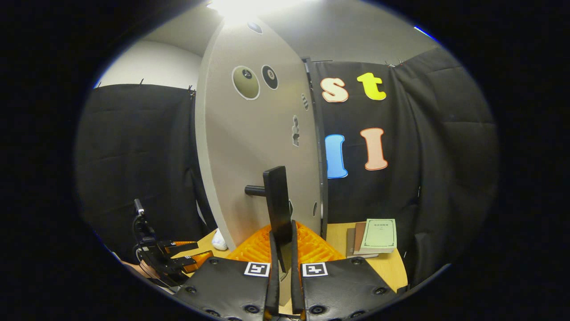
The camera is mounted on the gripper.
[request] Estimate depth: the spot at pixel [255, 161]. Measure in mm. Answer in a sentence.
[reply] The distance from the camera to the spot at pixel [255, 161] is 139 mm.
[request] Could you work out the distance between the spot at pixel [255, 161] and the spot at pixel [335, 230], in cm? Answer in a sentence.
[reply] From the spot at pixel [255, 161] to the spot at pixel [335, 230] it is 84.0 cm.
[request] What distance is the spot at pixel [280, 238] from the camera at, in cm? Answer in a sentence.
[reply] Along the camera's viewing axis, the spot at pixel [280, 238] is 10.6 cm out.
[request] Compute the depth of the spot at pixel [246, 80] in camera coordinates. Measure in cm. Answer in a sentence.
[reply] The spot at pixel [246, 80] sits 12.2 cm from the camera.
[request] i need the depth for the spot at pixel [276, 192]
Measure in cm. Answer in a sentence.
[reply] In this image, the depth of the spot at pixel [276, 192] is roughly 10.8 cm.
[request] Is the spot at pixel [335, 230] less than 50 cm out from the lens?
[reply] no
